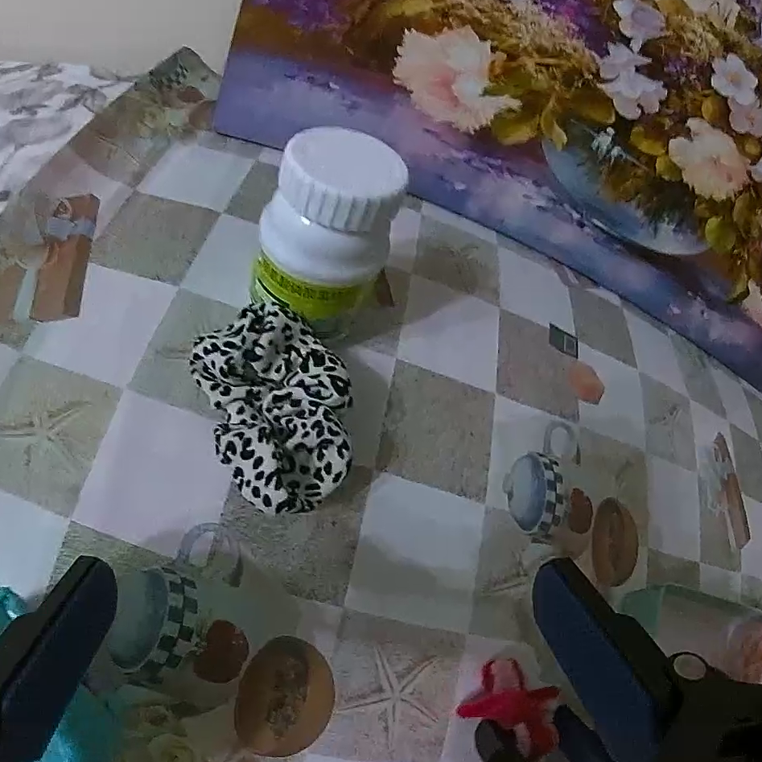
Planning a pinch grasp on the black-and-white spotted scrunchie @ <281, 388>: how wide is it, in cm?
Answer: It measures about 5.7 cm.
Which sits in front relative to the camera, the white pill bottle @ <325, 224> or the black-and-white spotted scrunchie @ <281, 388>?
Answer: Closer: the white pill bottle
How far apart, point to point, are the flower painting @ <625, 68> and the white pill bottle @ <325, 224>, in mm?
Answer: roughly 258 mm
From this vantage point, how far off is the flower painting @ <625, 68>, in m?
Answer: Its depth is about 0.217 m.
